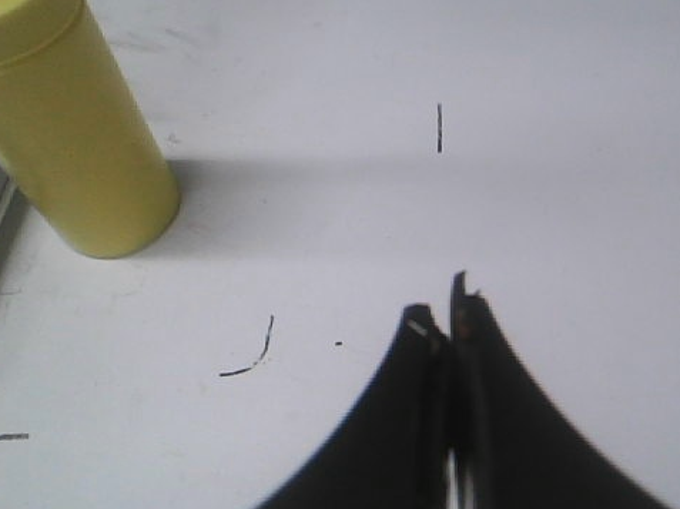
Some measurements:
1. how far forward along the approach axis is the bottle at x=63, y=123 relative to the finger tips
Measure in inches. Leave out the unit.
6.8
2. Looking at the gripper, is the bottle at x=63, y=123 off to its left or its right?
left
